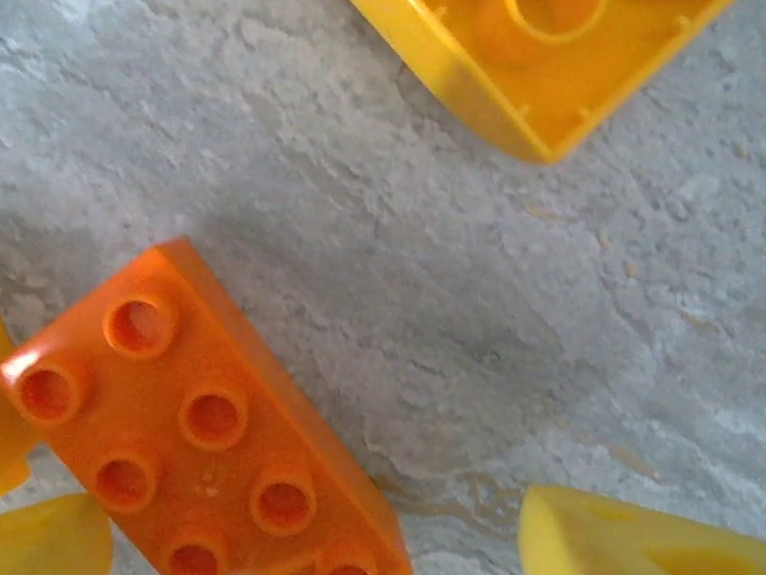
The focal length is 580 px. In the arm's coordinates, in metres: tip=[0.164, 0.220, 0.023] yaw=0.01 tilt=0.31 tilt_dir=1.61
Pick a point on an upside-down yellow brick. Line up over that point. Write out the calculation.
Upside-down yellow brick: pixel (528, 31)
Where the gripper would land: (315, 517)
Gap right in the image ≈ 0.028 m
Gap up in the image ≈ 0.071 m
Image right, in the arm's axes = (cos(yaw), sin(yaw)) = (cos(0.01), sin(0.01)) = (1.000, 0.010)
Image up, in the arm's axes = (-sin(yaw), cos(yaw)) = (-0.010, 1.000)
Move = gap right × image right + gap up × image up = 0.028 × (1.000, 0.010) + 0.071 × (-0.010, 1.000) = (0.027, 0.071) m
Goal = tip + move = (0.164, 0.220) + (0.027, 0.071) = (0.191, 0.291) m
Length of the move = √(0.027² + 0.071²) = 0.076 m
Lined up already (within 0.02 m)? 0.076 ≥ 0.02, so no
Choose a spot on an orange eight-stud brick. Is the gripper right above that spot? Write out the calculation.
Orange eight-stud brick: pixel (203, 461)
Where the gripper would land: (315, 517)
Gap right in the image ≈ -0.016 m
Gap up in the image ≈ 0.014 m
Image right, in the arm's axes = (cos(yaw), sin(yaw)) = (cos(0.01), sin(0.01)) = (1.000, 0.010)
Image up, in the arm's axes = (-sin(yaw), cos(yaw)) = (-0.010, 1.000)
Move = gap right × image right + gap up × image up = -0.016 × (1.000, 0.010) + 0.014 × (-0.010, 1.000) = (-0.016, 0.014) m
Goal = tip + move = (0.164, 0.220) + (-0.016, 0.014) = (0.148, 0.234) m
Length of the move = √((-0.016)² + 0.014²) = 0.021 m
Lined up (within 0.02 m)? 0.021 ≥ 0.02, so no
